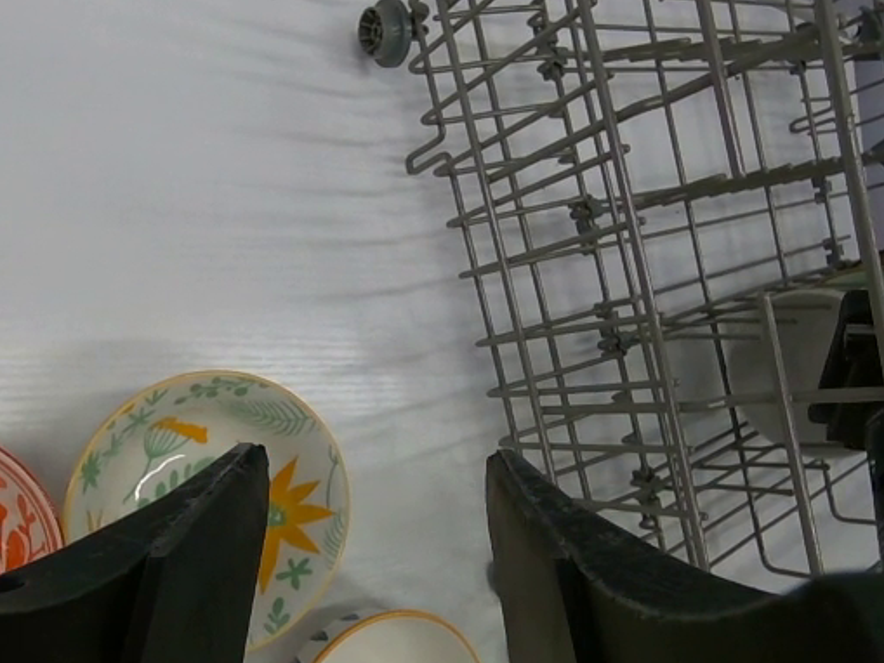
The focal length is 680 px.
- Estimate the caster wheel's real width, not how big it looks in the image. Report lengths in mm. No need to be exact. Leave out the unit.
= 34
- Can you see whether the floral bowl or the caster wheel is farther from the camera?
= caster wheel
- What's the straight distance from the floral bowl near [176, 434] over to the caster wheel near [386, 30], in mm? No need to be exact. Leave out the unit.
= 243
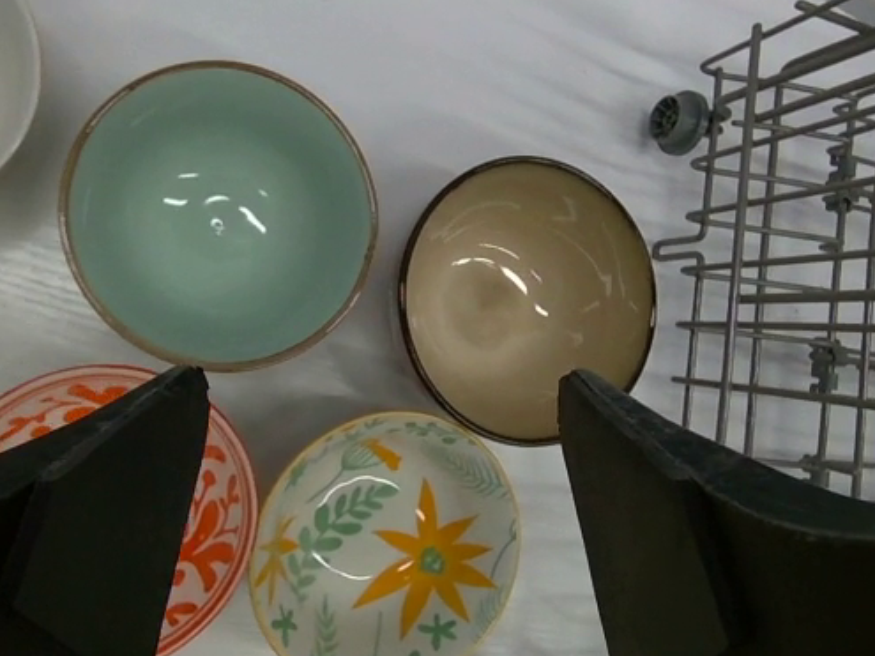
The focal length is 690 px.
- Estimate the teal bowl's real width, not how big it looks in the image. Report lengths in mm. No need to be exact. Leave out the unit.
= 119
